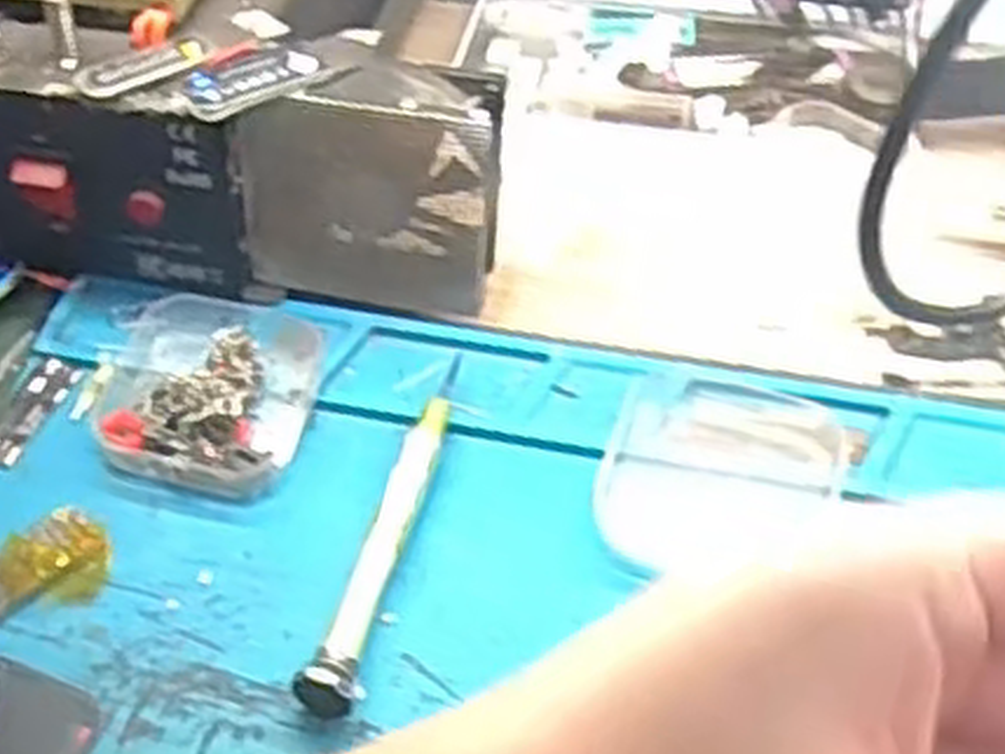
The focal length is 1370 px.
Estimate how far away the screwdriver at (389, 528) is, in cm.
39.1
